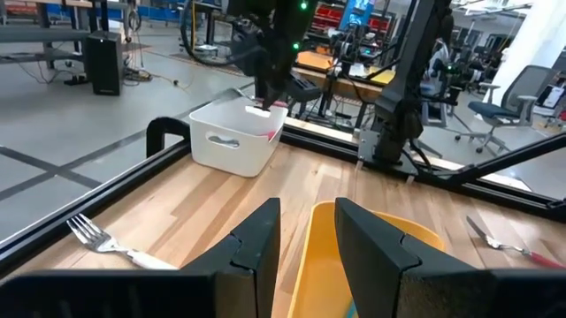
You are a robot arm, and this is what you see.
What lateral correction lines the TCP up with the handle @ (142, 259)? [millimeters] About 160mm to the left, I think.
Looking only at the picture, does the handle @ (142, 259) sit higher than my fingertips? No.
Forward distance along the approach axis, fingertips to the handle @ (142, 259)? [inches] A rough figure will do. 6in from the fingertips.
